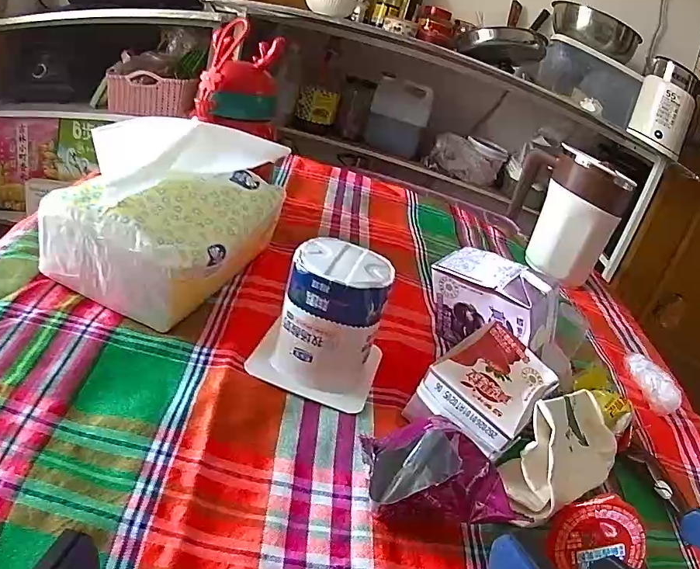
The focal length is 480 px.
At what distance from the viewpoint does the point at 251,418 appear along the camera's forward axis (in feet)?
0.657

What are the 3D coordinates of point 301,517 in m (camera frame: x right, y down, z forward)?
(-0.017, 0.087, 0.164)

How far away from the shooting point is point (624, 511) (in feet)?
0.506

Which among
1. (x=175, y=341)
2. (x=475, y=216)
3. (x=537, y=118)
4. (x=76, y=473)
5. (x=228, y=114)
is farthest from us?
(x=537, y=118)

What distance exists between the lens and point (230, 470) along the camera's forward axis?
173mm

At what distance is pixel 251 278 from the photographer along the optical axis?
11.93 inches

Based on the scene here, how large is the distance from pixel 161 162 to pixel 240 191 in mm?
53

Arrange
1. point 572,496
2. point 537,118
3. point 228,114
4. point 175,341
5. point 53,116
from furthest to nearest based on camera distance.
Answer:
point 537,118, point 53,116, point 228,114, point 175,341, point 572,496

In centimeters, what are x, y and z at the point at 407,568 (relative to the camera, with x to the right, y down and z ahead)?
(2.4, 10.4, 15.5)

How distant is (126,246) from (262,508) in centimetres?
14.0

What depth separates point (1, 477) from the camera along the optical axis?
0.132 m

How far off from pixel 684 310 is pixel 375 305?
1.468 m

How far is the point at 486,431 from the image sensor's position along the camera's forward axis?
0.196 meters

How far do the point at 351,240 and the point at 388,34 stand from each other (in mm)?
700

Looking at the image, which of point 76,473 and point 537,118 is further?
point 537,118

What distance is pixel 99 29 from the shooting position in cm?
99.4

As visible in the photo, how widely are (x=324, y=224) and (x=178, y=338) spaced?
0.670 ft

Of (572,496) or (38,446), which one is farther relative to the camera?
(572,496)

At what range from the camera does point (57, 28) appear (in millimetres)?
975

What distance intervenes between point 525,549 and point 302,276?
0.147 meters

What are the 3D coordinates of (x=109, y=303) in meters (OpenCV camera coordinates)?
(-0.127, 0.006, 0.233)

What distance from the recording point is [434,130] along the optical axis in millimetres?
1385
